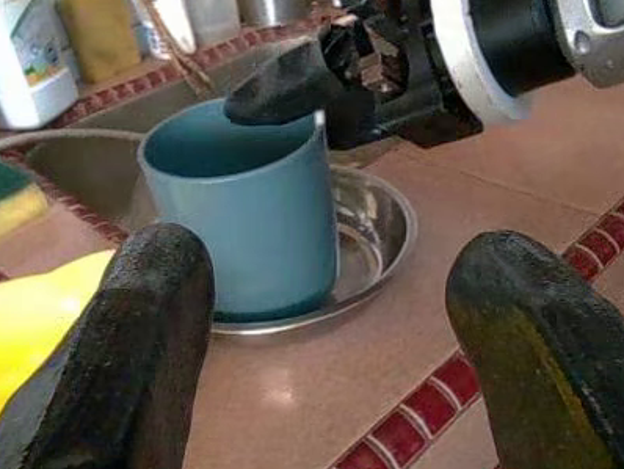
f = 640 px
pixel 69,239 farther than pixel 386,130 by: 160 mm.
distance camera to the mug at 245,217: 253 mm.
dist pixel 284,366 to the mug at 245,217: 76 mm.
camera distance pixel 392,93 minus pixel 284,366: -56 mm.
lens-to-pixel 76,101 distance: 625 mm.
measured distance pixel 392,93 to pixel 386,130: 18 mm.
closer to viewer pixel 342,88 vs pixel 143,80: Pixel 342,88.
